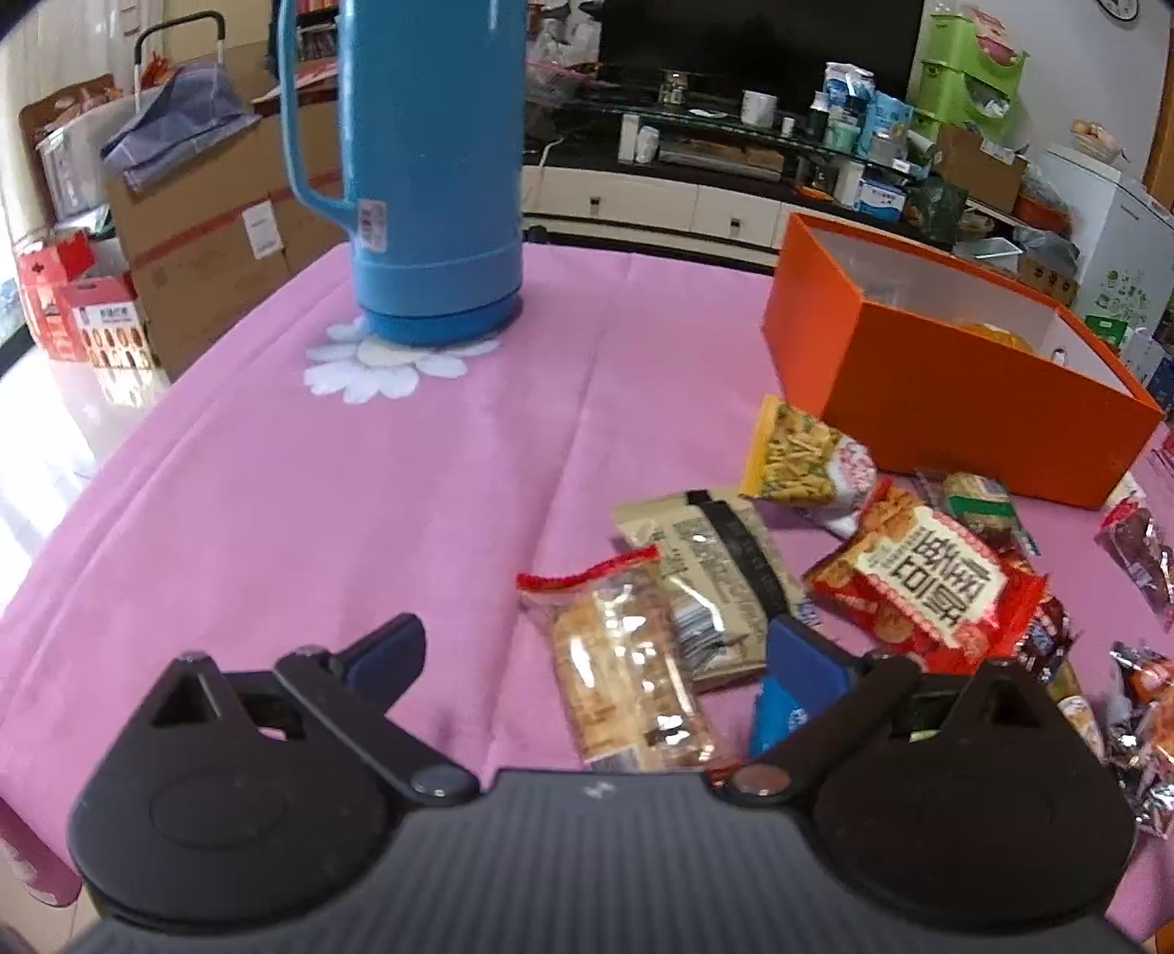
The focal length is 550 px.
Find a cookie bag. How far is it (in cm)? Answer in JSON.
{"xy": [625, 687], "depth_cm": 17.8}
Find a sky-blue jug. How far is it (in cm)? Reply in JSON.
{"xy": [430, 74], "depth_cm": 23.9}
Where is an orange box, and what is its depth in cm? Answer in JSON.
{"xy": [870, 346], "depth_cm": 24.9}
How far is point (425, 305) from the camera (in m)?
0.335
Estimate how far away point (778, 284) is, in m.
0.379
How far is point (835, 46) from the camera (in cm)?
118.9
